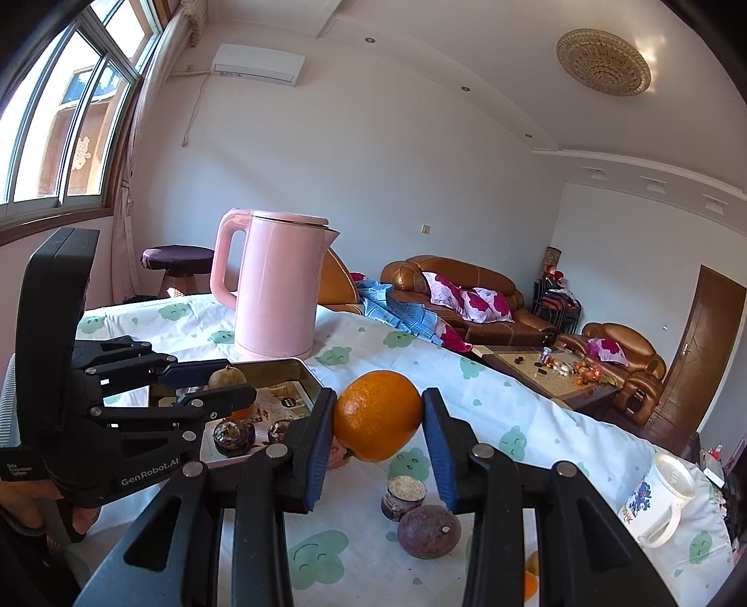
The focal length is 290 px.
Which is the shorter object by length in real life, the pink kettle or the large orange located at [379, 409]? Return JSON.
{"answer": "large orange"}
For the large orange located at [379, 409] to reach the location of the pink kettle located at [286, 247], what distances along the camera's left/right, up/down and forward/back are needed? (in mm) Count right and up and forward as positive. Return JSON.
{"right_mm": -127, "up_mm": 136, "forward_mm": 270}
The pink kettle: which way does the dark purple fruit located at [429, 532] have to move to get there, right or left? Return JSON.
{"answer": "left"}
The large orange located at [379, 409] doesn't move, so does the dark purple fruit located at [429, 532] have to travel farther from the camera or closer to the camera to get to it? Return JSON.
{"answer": "closer"}
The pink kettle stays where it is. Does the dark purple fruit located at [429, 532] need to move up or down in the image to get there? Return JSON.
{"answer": "up"}
